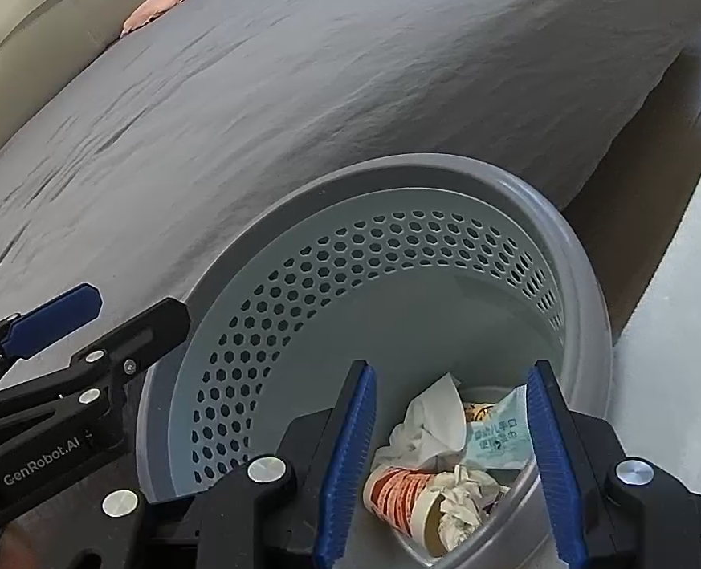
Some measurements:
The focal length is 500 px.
Please tell me the depth of the spot at (168,361) as seen from the camera. Measure in metres. Reply in plain English.

Its depth is about 0.305 m.

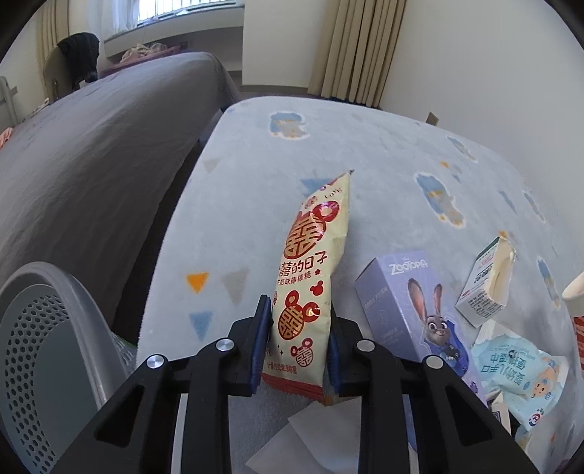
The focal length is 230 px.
Please tell me the depth of the spot at (318,379) as seen from the camera. Measure in metres. Reply in plain English.

Its depth is about 0.082 m.

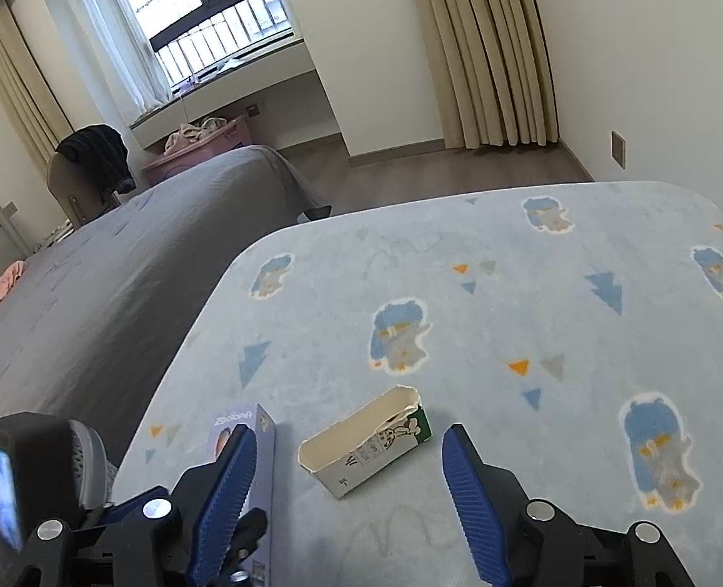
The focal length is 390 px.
Please tell me the depth of the spot at (512,463) as seen from the camera. Measure in metres. Reply in plain English.

Its depth is about 0.215 m.

